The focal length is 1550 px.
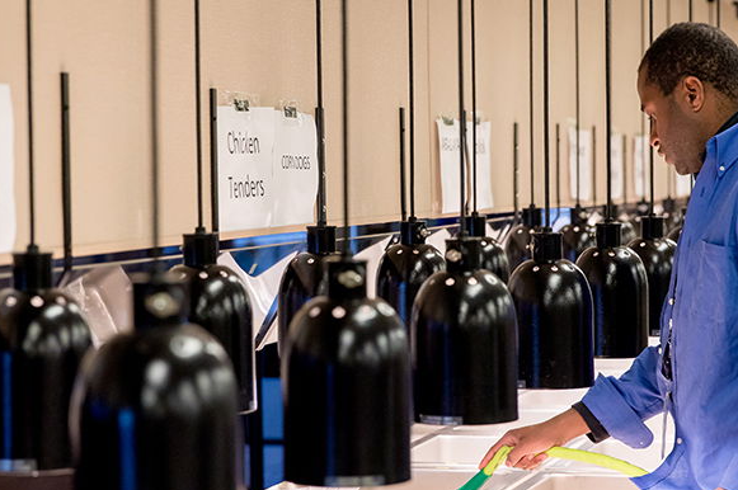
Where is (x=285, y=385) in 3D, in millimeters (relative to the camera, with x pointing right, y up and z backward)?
(-83, -139, -1537)

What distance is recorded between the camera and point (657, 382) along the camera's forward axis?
3.35 m

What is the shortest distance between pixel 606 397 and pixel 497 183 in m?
1.16

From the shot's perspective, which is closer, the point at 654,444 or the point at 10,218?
the point at 10,218

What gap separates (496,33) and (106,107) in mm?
2130

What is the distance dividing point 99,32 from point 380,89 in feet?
4.00

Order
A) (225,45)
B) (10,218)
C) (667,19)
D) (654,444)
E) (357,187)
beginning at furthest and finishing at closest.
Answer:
(667,19) > (654,444) > (357,187) > (225,45) > (10,218)

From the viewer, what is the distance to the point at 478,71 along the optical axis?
4211 mm

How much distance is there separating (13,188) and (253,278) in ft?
2.75

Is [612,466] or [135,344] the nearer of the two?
[135,344]

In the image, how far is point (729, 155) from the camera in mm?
2969

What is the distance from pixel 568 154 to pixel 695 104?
181 cm

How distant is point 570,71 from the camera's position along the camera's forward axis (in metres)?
5.24

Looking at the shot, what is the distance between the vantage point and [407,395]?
1.53 metres

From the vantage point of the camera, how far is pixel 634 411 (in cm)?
338

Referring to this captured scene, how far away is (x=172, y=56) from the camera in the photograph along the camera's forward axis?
2.64 meters

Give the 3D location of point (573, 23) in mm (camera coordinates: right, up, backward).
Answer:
(701, 760, -5310)

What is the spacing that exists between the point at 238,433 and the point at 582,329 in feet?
3.46

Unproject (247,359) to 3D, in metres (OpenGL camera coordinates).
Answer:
(-0.14, -0.13, -1.80)

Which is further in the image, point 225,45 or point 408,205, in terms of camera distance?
point 408,205

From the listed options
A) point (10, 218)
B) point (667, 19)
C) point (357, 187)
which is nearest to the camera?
point (10, 218)

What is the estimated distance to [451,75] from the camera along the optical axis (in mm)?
4119

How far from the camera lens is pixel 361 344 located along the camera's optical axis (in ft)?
4.88
